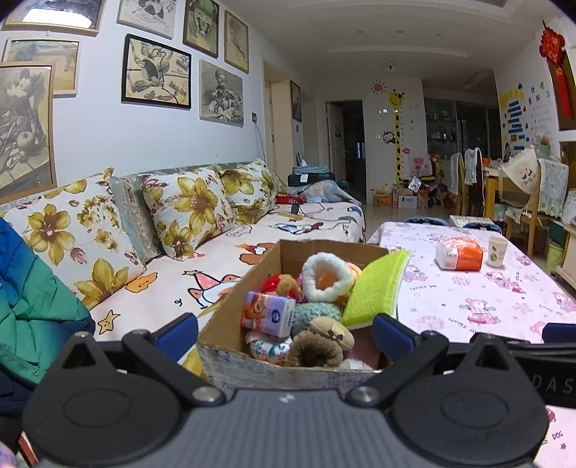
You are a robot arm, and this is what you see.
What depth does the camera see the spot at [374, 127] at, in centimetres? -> 379.5 centimetres
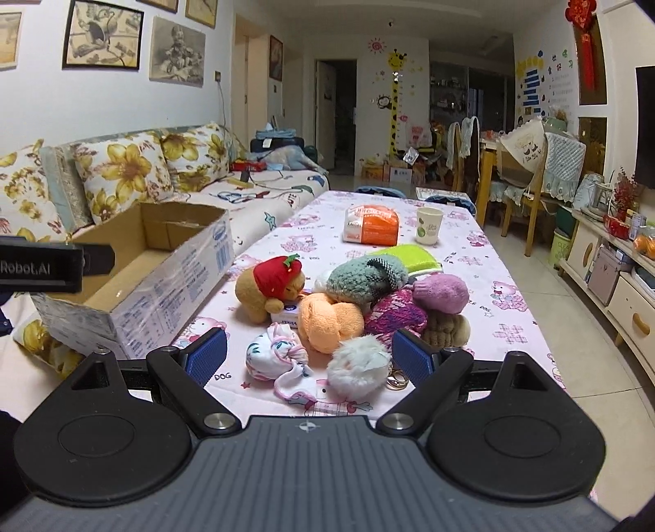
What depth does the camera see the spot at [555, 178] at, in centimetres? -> 135.2 centimetres
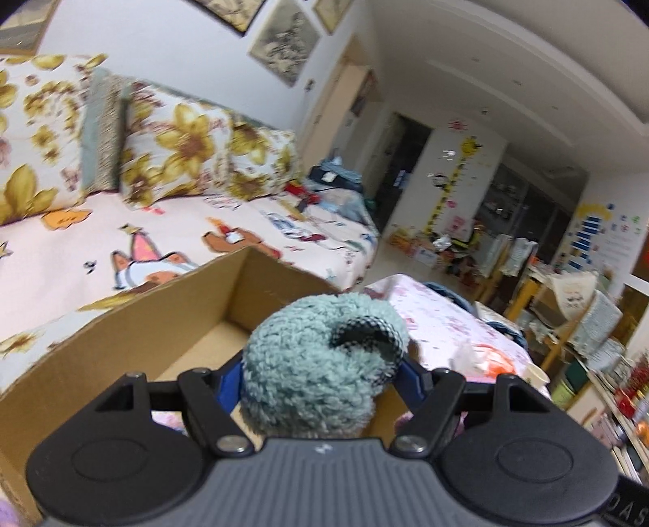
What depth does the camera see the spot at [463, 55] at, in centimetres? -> 193.4 centimetres
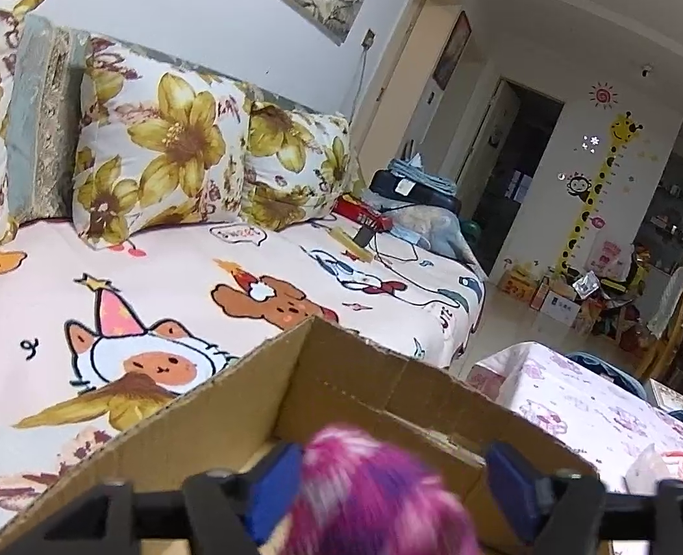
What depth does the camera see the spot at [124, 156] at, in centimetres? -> 76.2 centimetres
